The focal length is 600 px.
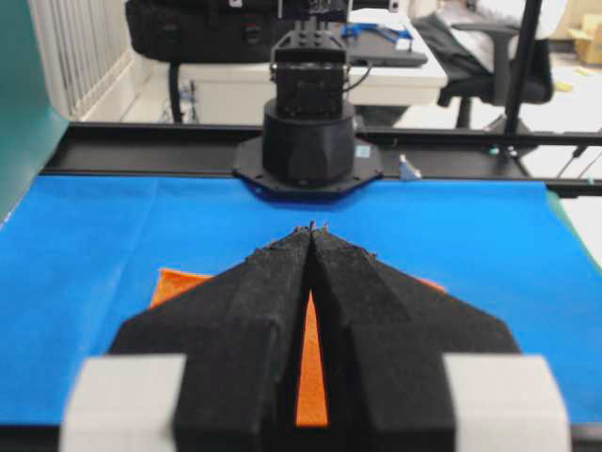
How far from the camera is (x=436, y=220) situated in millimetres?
738

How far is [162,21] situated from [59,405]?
1.12m

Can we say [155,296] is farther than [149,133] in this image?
No

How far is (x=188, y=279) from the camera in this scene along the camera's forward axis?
0.61 metres

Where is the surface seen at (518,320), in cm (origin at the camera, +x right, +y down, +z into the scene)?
(22.1, 9.5, 57.7)

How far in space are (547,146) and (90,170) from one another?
72.6 centimetres

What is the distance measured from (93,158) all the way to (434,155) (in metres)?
0.51

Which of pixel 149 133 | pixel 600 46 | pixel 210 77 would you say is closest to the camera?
pixel 149 133

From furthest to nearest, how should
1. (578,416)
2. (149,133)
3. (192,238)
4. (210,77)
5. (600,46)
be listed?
(600,46)
(210,77)
(149,133)
(192,238)
(578,416)

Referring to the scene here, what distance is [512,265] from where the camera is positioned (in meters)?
0.66

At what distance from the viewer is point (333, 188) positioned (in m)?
0.77

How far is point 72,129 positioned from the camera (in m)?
0.95

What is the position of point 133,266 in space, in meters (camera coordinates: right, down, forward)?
(-0.170, 0.048, 0.647)

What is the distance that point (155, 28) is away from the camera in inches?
55.96

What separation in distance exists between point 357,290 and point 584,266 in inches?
25.39

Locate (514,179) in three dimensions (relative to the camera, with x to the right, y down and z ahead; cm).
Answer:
(31.4, -6.0, 83.7)

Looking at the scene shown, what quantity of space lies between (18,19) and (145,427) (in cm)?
84.2

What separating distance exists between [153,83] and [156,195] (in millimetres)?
2469

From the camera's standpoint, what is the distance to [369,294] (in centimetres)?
9.3

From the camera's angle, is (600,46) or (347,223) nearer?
(347,223)

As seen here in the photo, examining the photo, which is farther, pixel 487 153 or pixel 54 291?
pixel 487 153

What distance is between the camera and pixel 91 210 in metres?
0.75

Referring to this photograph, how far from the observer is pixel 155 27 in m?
1.42
